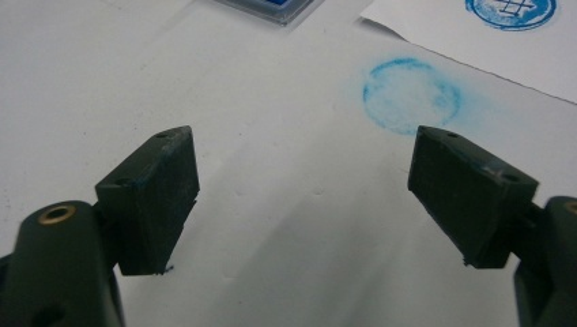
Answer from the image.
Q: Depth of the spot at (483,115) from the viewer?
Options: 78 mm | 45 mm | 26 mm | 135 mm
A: 135 mm
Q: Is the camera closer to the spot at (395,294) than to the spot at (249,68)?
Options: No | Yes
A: Yes
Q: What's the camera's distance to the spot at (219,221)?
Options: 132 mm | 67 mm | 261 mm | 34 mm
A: 132 mm
